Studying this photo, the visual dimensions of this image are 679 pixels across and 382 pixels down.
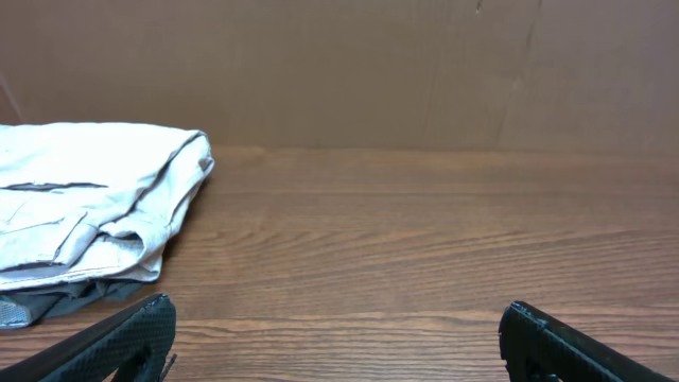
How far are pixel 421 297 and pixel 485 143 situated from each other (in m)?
0.421

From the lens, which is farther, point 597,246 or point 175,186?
point 597,246

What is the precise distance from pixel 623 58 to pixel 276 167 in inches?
23.96

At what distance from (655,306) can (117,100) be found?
747 millimetres

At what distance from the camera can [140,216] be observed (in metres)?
0.322

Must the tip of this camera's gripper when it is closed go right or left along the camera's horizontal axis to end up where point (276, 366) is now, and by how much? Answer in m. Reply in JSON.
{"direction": "left", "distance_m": 0.047}

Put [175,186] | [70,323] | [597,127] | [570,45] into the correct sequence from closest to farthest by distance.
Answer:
1. [70,323]
2. [175,186]
3. [570,45]
4. [597,127]

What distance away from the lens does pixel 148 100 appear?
55.7cm

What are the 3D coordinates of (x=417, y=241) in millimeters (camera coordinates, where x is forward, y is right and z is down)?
(396, 89, 57)

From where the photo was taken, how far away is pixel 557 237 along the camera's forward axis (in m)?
0.417

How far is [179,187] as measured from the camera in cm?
36.7

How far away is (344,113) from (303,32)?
0.143 m

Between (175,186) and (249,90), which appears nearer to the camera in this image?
(175,186)

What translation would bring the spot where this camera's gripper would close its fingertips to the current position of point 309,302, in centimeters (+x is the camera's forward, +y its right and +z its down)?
(21.6, -2.7, 6.6)

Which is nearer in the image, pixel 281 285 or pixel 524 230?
pixel 281 285

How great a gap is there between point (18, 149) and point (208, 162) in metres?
0.207

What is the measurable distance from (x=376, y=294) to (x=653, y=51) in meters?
0.642

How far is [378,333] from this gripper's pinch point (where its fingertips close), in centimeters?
21.2

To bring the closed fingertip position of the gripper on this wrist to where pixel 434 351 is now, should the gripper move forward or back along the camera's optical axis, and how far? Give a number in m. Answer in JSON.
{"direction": "forward", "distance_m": 0.179}

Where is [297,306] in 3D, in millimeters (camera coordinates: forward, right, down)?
(308, -38, 102)

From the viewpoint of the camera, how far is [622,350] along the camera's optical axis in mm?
283

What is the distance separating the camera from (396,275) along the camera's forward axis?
34.8cm

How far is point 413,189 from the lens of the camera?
1.653ft

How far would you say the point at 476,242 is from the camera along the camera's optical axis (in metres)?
0.400

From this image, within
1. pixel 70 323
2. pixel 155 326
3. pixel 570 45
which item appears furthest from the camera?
pixel 570 45

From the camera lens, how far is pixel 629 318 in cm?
31.2

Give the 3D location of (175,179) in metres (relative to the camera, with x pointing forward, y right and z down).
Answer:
(0.375, -0.179, -0.013)
